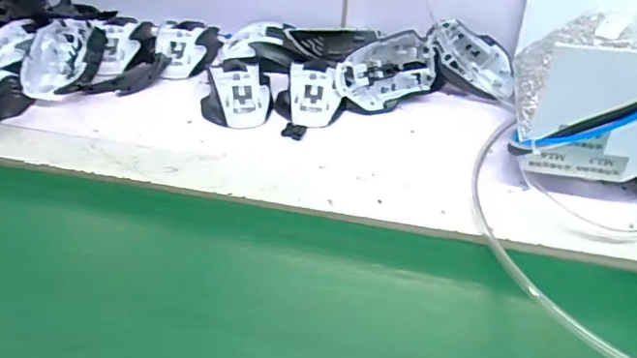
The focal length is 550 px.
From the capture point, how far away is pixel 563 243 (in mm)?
456

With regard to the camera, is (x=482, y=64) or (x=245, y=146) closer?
(x=245, y=146)

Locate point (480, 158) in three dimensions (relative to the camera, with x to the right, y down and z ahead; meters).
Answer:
(0.159, -0.020, 0.538)

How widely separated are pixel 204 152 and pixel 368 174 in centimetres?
15.8

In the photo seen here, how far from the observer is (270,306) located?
1.311 ft

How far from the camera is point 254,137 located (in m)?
0.55

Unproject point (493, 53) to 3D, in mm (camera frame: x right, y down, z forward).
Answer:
(202, -145, 638)

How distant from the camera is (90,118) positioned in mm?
561

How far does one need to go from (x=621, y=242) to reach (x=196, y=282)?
34.7 centimetres

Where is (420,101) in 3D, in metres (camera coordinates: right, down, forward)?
(0.114, -0.087, 0.617)

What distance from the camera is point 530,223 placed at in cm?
46.9

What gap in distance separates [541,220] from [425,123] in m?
0.17

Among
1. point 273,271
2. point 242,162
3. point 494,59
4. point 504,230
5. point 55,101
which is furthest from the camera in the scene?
point 494,59

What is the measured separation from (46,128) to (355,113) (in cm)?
31.2

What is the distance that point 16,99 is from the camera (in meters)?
0.56

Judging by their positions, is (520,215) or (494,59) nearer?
(520,215)

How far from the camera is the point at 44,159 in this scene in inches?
19.93

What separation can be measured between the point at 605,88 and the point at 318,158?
25.4cm

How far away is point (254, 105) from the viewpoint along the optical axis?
1.875 ft

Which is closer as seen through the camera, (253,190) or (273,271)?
(273,271)

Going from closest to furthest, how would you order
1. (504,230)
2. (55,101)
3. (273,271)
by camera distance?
(273,271), (504,230), (55,101)

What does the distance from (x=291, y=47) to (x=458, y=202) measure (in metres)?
0.28

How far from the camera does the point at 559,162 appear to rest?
480 millimetres
